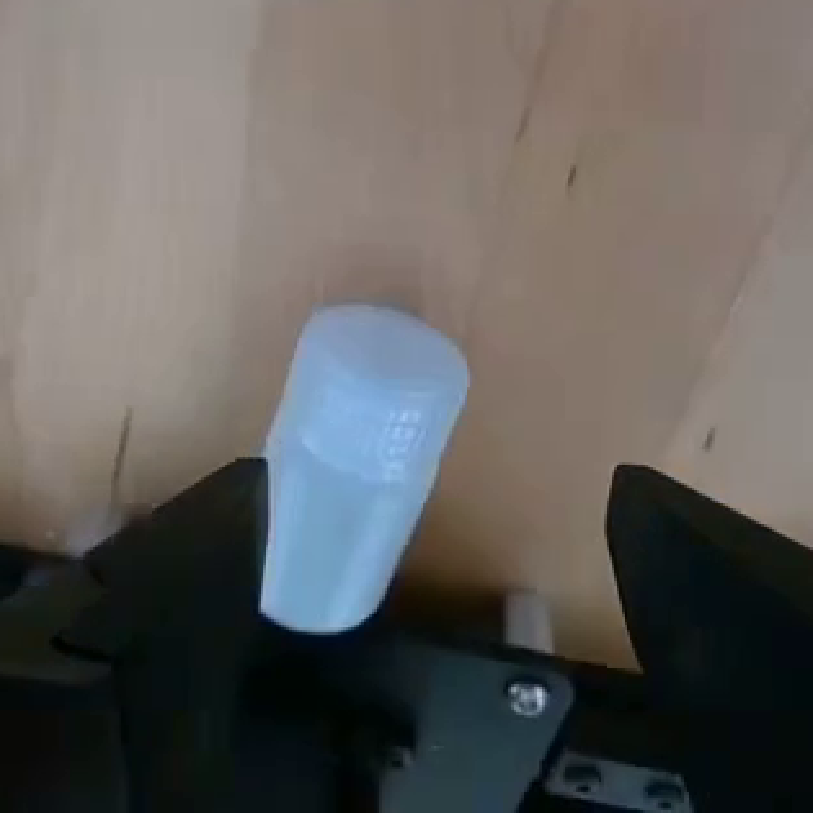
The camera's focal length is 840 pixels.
- Sanity check: how long is the pale bottle at (x=360, y=473) really, in inches? Leave out the unit.
= 2.7
- I'm curious how wide the pale bottle at (x=360, y=473) is. Answer in inches. Leave out the unit.
= 1.3
- Tell me the distance from the viewpoint to the pale bottle at (x=360, y=473). Answer in inches. Leave out the unit.
= 6.1
